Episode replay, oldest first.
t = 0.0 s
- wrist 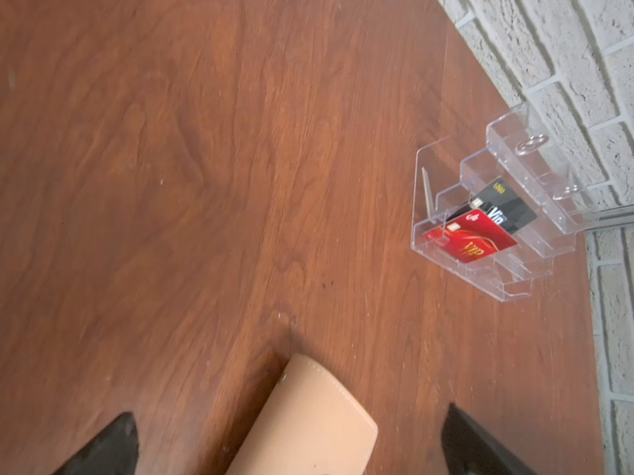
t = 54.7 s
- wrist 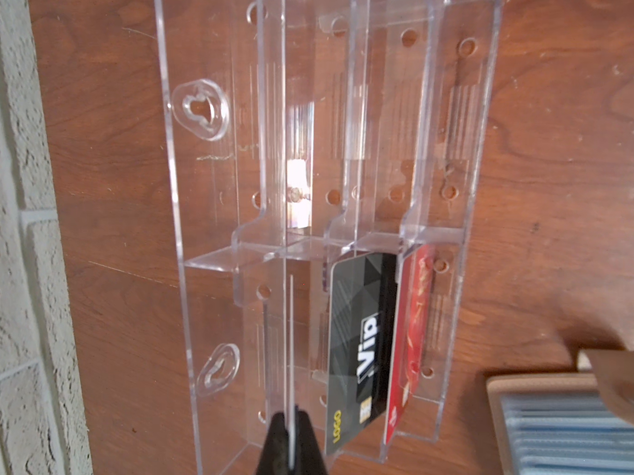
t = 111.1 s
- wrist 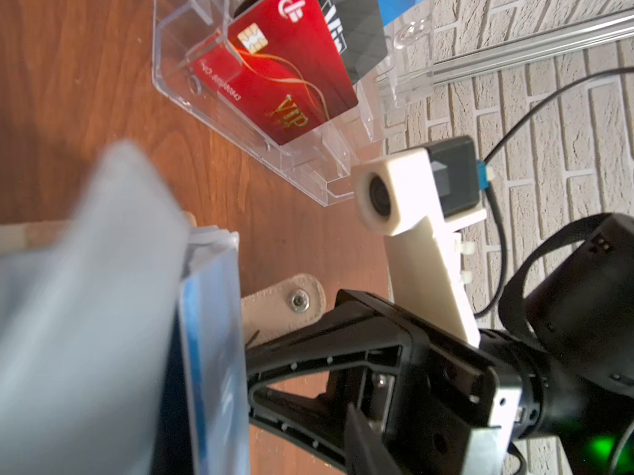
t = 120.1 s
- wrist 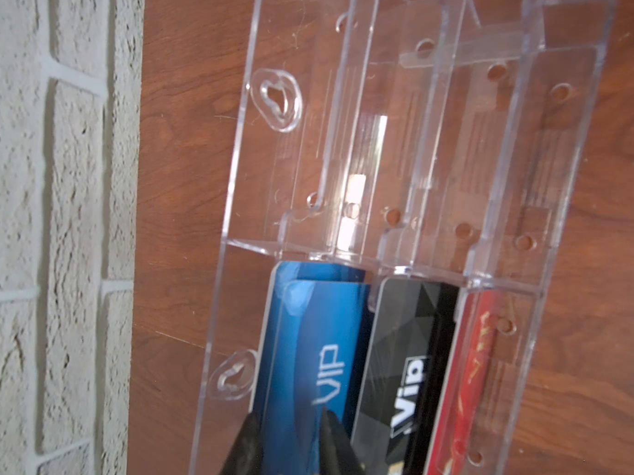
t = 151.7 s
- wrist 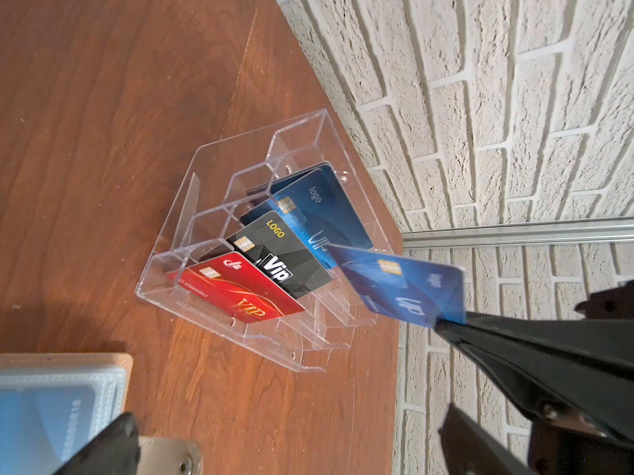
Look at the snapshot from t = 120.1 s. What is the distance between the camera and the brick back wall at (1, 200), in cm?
21 cm.
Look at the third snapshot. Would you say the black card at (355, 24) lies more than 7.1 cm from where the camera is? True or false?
True.
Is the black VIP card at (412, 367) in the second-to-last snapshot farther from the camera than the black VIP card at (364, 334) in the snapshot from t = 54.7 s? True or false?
False.
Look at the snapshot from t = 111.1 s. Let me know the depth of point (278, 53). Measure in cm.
13 cm.
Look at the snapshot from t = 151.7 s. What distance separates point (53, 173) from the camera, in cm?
14 cm.
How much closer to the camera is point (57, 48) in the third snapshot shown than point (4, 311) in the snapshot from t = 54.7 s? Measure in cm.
18 cm.
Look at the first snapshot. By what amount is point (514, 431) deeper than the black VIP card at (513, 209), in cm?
8 cm.
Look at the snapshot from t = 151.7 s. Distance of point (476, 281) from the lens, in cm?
73 cm.
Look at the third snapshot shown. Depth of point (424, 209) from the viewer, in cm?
13 cm.
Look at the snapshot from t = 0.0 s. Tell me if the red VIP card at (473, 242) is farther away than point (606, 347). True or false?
False.
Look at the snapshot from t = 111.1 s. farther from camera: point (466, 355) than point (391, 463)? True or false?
True.
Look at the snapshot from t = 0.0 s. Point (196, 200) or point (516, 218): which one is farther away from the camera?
Point (516, 218).
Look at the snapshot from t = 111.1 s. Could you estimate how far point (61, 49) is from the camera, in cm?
8 cm.
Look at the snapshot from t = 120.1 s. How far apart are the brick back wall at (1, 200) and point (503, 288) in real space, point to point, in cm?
34 cm.
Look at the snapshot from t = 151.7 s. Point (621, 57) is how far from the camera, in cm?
37 cm.
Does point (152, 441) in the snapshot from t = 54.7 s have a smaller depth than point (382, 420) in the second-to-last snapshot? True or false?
False.
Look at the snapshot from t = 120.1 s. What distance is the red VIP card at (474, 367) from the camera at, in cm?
15 cm.
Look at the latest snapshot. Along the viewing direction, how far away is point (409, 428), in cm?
67 cm.
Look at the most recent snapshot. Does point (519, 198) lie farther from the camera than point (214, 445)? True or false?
True.
